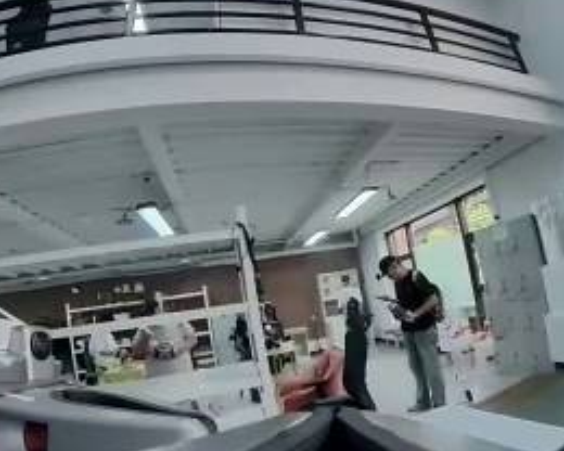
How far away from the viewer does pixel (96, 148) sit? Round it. 2.78 m.
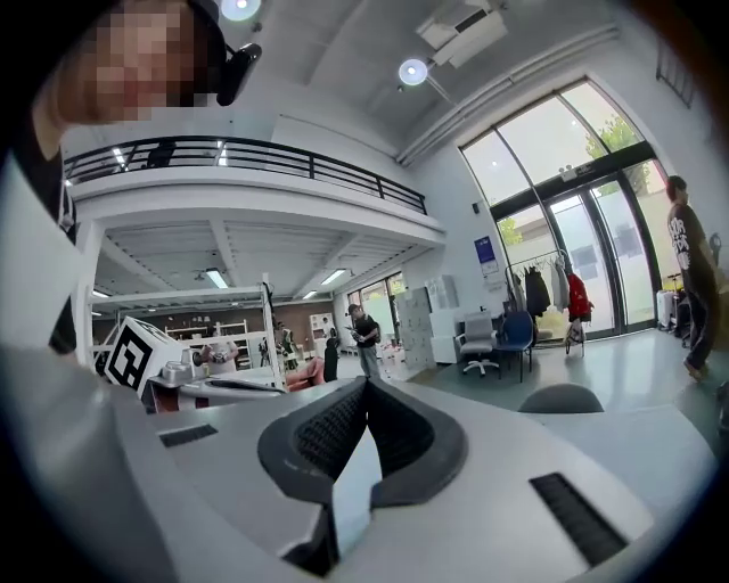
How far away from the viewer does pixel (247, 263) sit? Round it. 3.05 m.
